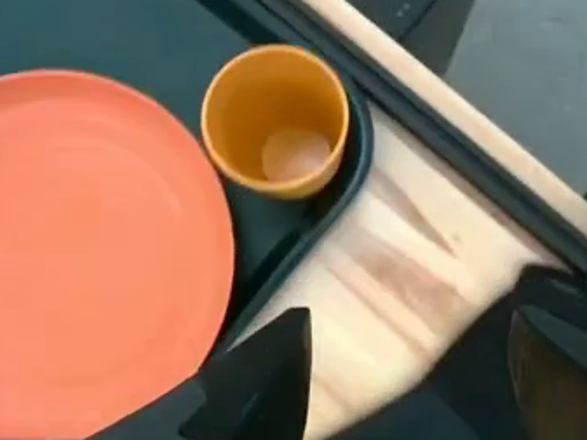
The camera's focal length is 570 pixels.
In terms of distance to the camera, between point (323, 82) and point (547, 148) the larger belongs to point (547, 148).
As far as I can tell, point (74, 279) is 0.41 meters from the camera.
The depth of point (413, 350) is 0.39 meters.
Relative to the camera, point (60, 133) sits at a depth of 0.42 meters.
The real-world distance between point (413, 350) and point (128, 390) is approximately 0.19 meters.
The camera depth at point (128, 390) is 0.38 meters.
The estimated depth of point (375, 157) from the camera is 0.41 meters.
As the crow flies, point (60, 133) to point (375, 157) is 0.23 meters.
